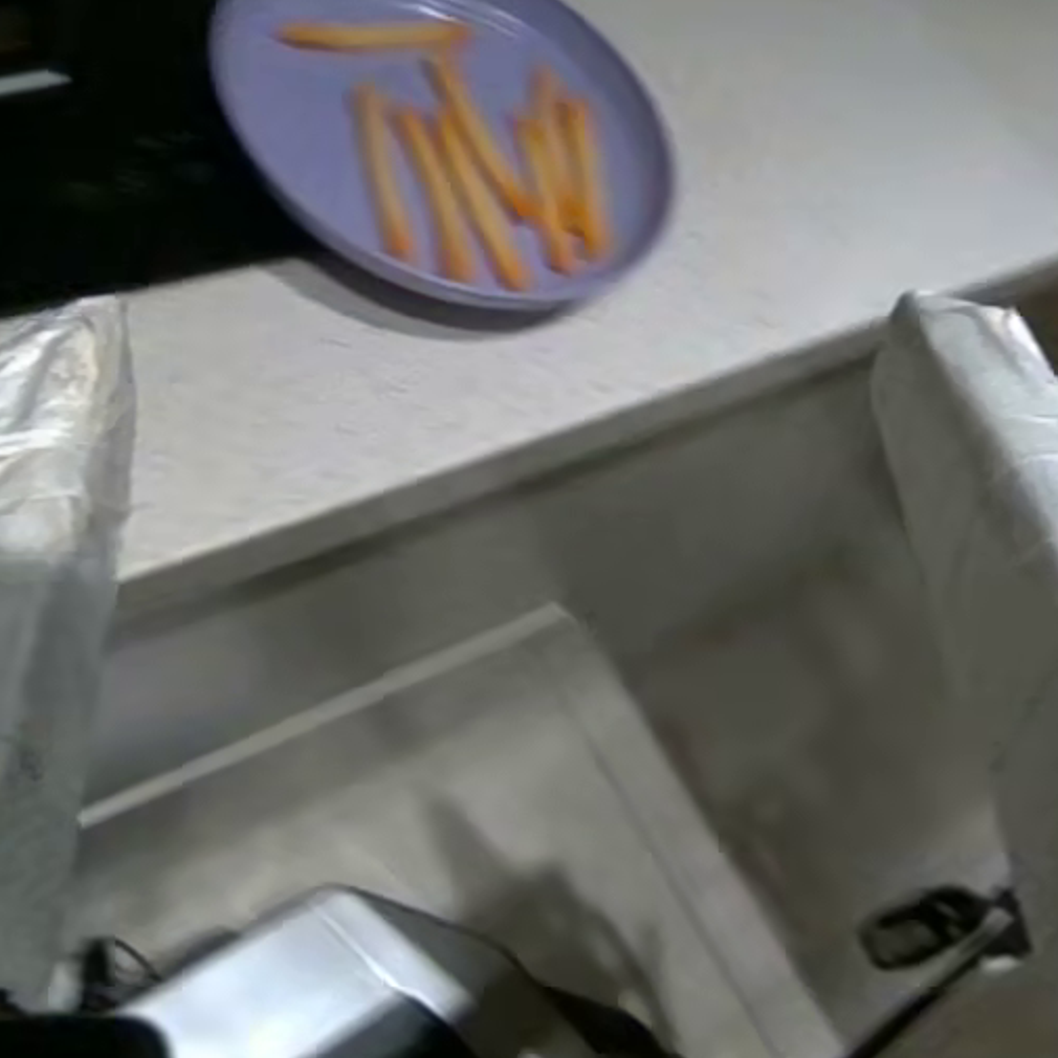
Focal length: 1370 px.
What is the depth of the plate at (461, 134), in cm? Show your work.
Physical size ~ 19.6 cm
Endpoints: (216, 0), (656, 240)
Size in the image = sqrt((656 - 216)**2 + (240 - 0)**2) = 501 px
Depth = focal length * physical size / size in the image = 1370 * 19.6 / 501 = 53.6 cm
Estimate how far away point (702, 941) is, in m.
1.189
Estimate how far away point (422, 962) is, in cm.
97.0
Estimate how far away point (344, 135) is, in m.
0.523
